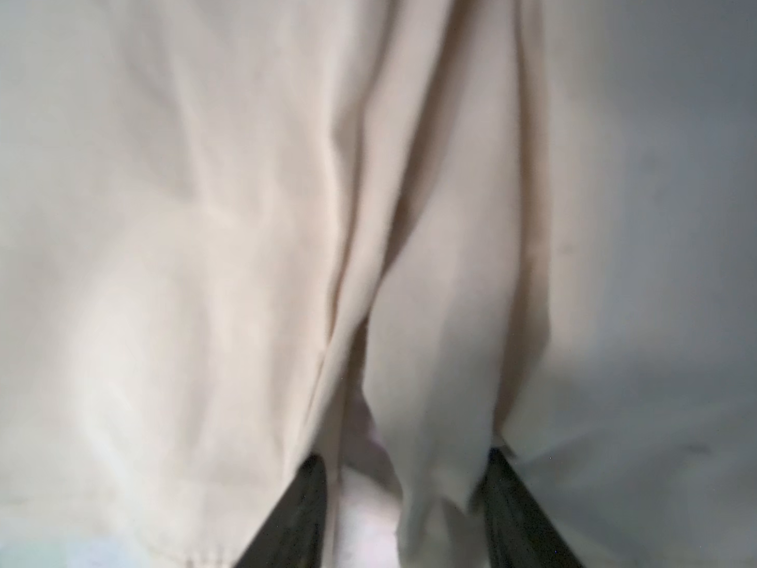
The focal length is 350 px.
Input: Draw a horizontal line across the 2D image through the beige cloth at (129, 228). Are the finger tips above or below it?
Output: below
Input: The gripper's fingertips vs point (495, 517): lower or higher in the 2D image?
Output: higher
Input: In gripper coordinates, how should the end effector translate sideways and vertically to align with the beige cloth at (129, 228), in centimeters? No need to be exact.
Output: 7 cm left, 5 cm up
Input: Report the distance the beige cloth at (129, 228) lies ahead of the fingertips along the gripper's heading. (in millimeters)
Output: ~28 mm
